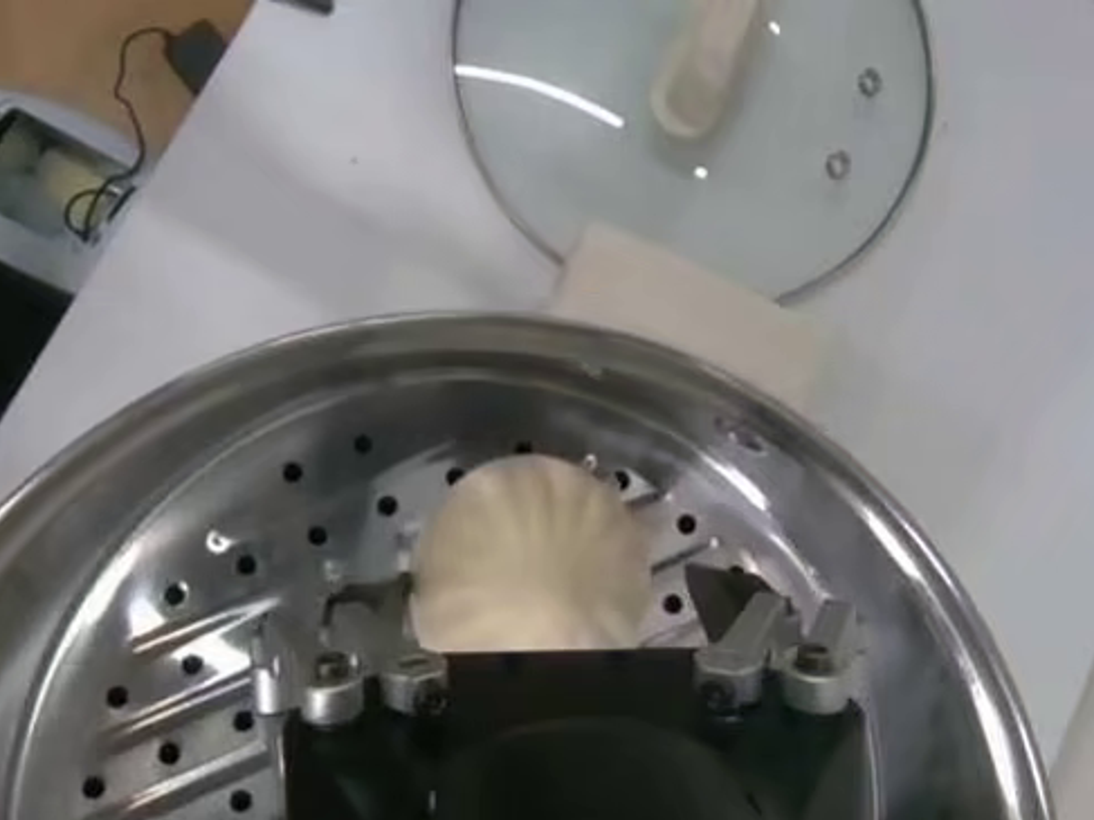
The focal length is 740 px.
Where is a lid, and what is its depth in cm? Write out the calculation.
Location: (710, 124)
Edges: (472, 148), (924, 148)
Size in the image = 924 - 472 = 452 px
Physical size ≈ 26.9 cm
Distance = focal length · physical size / size in the image = 740 · 26.9 / 452 = 44.0 cm
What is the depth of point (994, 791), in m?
0.191
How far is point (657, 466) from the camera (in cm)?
26.6
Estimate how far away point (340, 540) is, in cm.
26.5
